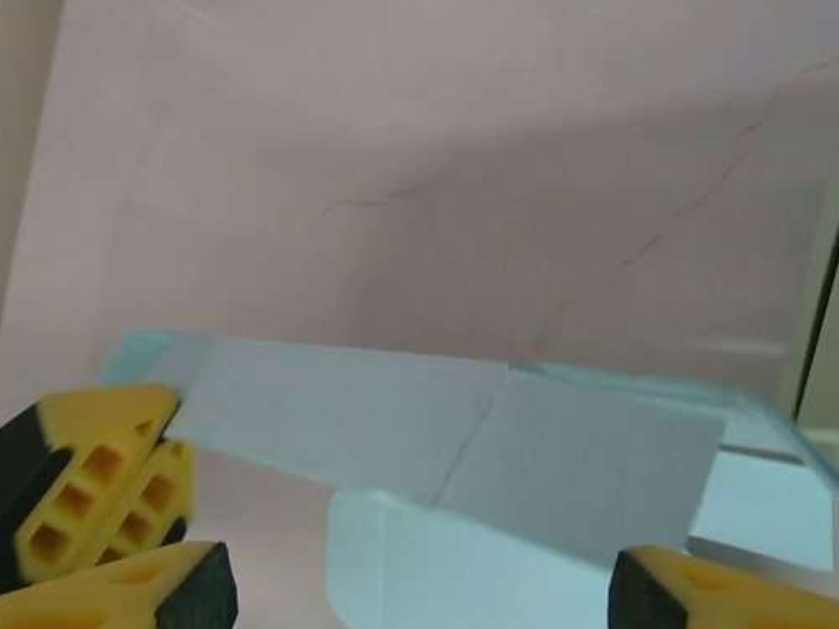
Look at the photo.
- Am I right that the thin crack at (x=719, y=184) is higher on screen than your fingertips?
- Yes.
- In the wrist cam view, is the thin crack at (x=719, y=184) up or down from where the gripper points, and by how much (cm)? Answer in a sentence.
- Looking through the wrist camera, the vertical separation between the gripper's forward line and the thin crack at (x=719, y=184) is 1.1cm up.
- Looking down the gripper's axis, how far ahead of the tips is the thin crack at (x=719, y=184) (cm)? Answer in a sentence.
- In the pointing direction, the distance still to close between the jaws and the thin crack at (x=719, y=184) is 19.4cm.
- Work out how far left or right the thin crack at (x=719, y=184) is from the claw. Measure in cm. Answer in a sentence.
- The left/right gap between the gripper fingers and the thin crack at (x=719, y=184) measures 12.0cm right.
